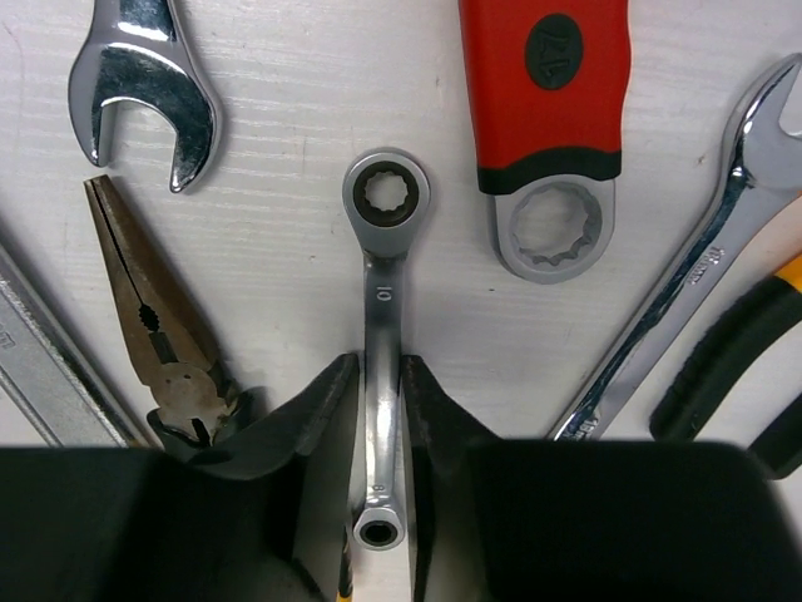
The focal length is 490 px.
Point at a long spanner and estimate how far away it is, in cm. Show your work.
Pixel: (134, 57)
Opposite edges: (69, 96), (213, 96)
Size in pixels = 213 − 69 = 144 px
Real size ≈ 3.3 cm
Depth = focal length × real size ÷ size in pixels = 490 × 3.3 ÷ 144 = 11.2 cm
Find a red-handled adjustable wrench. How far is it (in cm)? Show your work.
Pixel: (546, 62)
Opposite edges: (476, 141), (620, 141)
Size in pixels = 620 − 476 = 144 px
Real size ≈ 3.2 cm
Depth = focal length × real size ÷ size in pixels = 490 × 3.2 ÷ 144 = 10.9 cm
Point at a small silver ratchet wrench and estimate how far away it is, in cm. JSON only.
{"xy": [385, 232], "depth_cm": 12.4}
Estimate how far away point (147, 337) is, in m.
0.13
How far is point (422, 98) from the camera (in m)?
0.12
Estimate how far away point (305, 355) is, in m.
0.15
